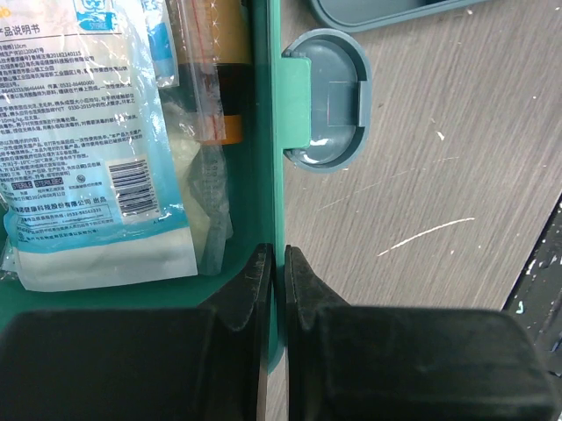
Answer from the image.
Q: Work out how far the spot at pixel column 527, row 207 is from the camera's viewpoint. (Unit: centimetres) No need to be exact.
A: 27
Q: What's the range from the camera to the spot at pixel column 25, row 85 in centimetres? No need to be exact.
A: 14
Q: Give me the range from the camera to the spot at pixel column 452, row 91. (Unit: centimetres) No need to be exact.
A: 23
Q: Kindly provide the distance between the spot at pixel column 548, row 123 and the spot at pixel column 527, row 207. (Unit: centimetres) No need to be exact.
A: 6
Q: Please determine how far apart the spot at pixel column 133, row 192 and the spot at pixel column 452, row 91 are. (Unit: centimetres) No need to be exact.
A: 21
Q: Estimate how far from the lens the spot at pixel column 548, row 123 is. (Unit: centimetres) No need to be exact.
A: 25
